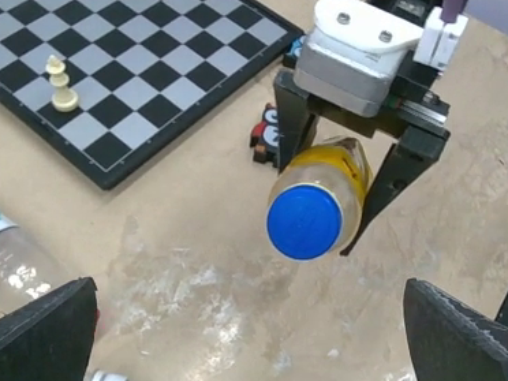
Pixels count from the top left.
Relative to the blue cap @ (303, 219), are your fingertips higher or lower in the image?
lower

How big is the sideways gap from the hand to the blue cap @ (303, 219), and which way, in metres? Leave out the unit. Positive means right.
+0.019

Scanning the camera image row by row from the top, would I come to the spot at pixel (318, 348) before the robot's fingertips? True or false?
false

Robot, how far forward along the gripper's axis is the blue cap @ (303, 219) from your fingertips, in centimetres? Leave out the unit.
5.7

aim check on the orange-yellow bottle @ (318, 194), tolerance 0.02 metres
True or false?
false

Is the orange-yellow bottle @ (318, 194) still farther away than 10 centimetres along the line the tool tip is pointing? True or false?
false

